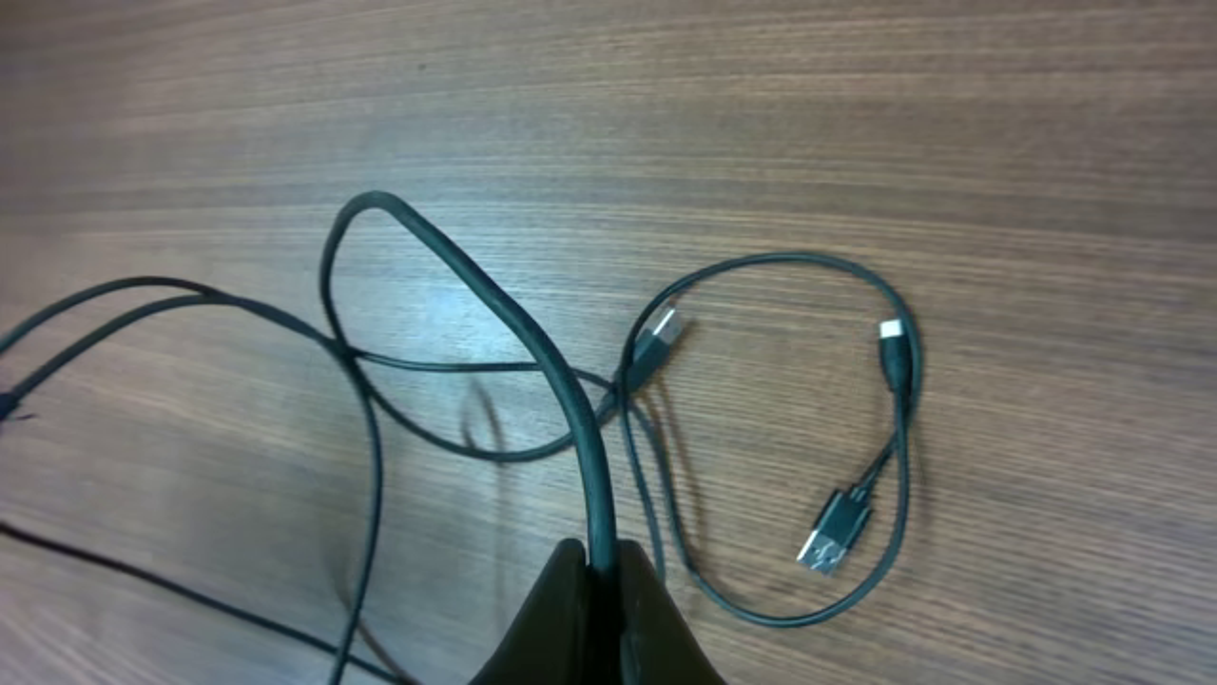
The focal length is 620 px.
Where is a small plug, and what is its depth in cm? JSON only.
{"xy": [843, 520], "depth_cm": 22.1}
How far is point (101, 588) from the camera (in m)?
0.339
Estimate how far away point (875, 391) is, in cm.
23.2
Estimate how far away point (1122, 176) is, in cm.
22.0
